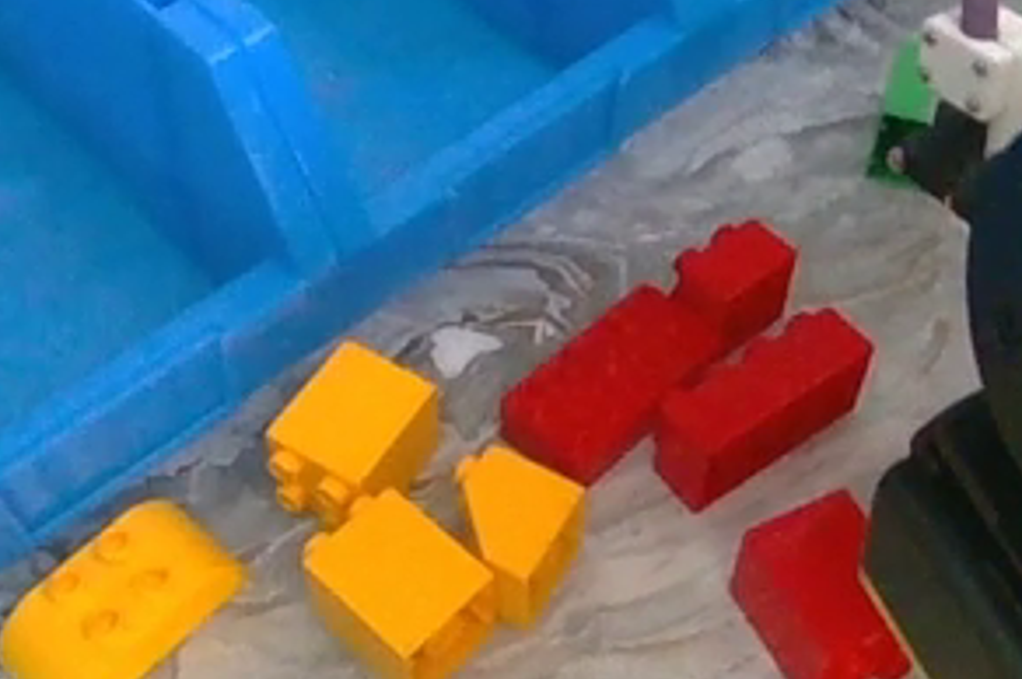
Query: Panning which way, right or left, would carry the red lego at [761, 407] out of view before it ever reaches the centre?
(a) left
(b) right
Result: a
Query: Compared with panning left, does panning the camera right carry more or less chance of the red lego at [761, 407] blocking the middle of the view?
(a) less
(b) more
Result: b
